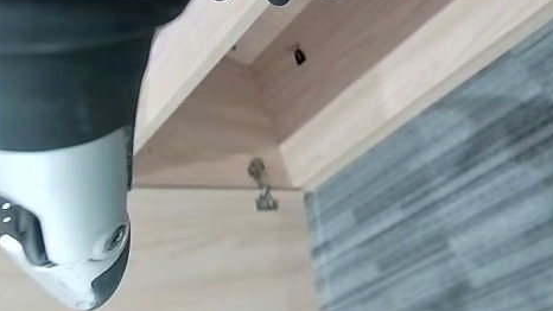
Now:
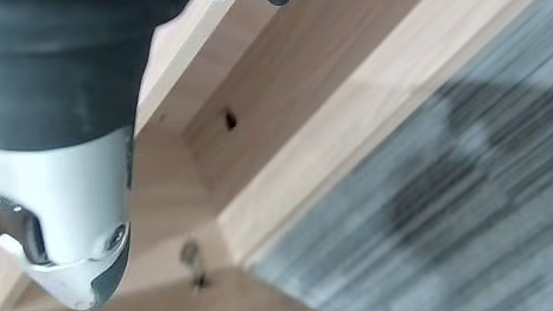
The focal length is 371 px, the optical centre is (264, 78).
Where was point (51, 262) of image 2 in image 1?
on the gripper
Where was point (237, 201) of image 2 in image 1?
[301, 131]
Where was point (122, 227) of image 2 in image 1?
on the gripper
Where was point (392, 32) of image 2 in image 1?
out of view
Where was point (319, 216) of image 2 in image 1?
[382, 154]
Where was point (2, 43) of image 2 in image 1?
on the gripper
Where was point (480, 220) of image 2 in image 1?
out of view
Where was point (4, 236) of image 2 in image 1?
on the gripper
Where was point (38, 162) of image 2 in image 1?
on the gripper
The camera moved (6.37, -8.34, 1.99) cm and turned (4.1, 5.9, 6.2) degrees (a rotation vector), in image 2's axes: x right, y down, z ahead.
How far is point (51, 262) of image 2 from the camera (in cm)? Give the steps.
Same point in image 1: it moves with the camera, so can't triangulate
Depth by eye ~ 5.6 cm
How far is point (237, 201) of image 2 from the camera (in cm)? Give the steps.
Same point in image 1: (301, 131)
Lens distortion: small
With the camera's turn undone = (301, 131) rotated by (-4.1, -5.9, -6.2) degrees = (270, 156)
Parallax in y = 156 - 201 = -45 px
Pixels from centre = 156 - 78 = 78 px
Depth = (focal length * move down - pixels from centre * move ahead) / parallax = (371 * (-8.34) - 78 * 1.99) / (-45) = (-3094.14 - 155.22) / (-45) = -3249.36 / (-45) = 72.2 cm
